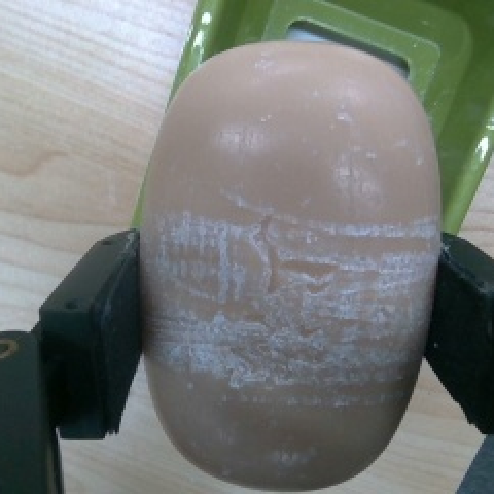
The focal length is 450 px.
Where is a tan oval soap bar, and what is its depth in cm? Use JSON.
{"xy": [291, 223], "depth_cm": 7.1}
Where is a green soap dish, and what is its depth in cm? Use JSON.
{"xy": [460, 44], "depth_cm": 14.2}
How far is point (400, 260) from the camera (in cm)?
7.6
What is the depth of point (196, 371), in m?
0.08
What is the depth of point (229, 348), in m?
0.08
